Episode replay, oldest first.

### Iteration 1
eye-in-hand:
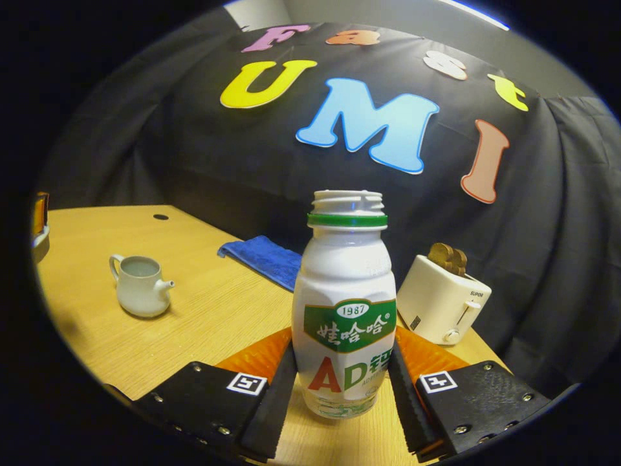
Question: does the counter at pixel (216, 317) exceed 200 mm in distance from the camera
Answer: yep


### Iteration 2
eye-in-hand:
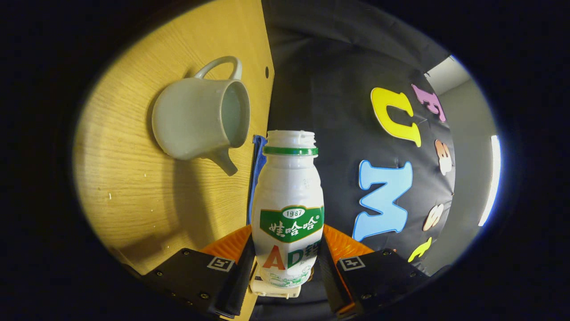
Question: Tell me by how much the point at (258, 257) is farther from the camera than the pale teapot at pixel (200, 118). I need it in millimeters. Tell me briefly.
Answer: By about 25 mm.

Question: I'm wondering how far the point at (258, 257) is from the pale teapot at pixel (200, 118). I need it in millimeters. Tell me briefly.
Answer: Around 136 mm, point to point.


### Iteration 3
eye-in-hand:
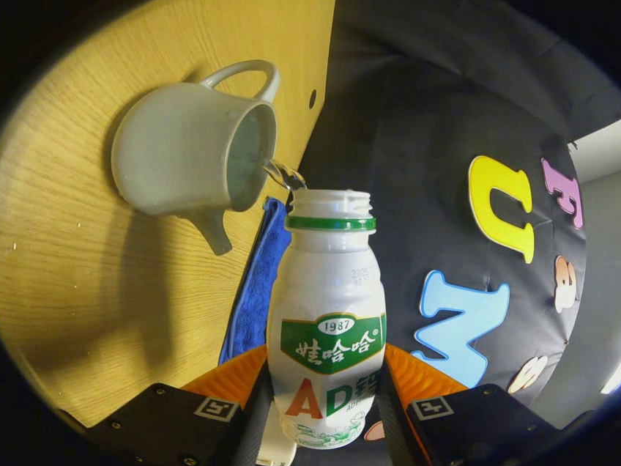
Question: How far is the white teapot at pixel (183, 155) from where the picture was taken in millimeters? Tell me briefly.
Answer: About 82 mm.


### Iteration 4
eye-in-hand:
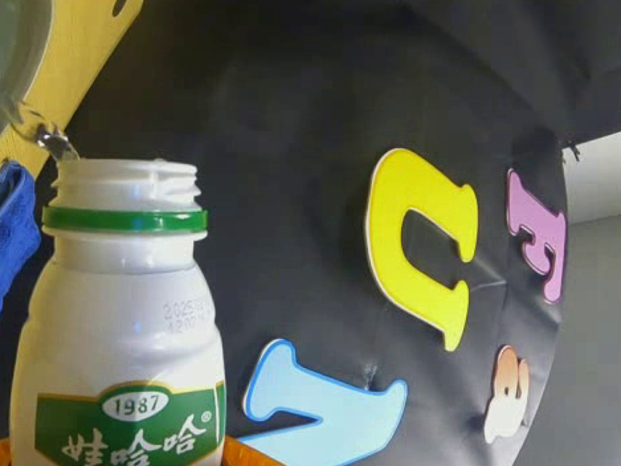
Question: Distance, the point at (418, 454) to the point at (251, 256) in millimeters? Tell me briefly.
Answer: Roughly 514 mm in a straight line.

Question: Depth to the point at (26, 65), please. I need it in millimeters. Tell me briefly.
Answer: Estimated at 98 mm.

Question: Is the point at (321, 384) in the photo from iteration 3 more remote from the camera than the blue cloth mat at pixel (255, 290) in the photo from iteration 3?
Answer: nope

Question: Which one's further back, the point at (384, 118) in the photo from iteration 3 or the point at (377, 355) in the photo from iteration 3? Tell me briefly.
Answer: The point at (384, 118) in the photo from iteration 3 sits farther back.

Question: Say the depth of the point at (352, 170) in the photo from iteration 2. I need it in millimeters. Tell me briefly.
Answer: 482 mm from the camera.

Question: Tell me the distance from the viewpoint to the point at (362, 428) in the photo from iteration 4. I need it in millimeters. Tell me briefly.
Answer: Estimated at 583 mm.

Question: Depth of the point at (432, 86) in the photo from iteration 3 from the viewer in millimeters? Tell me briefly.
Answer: Estimated at 486 mm.

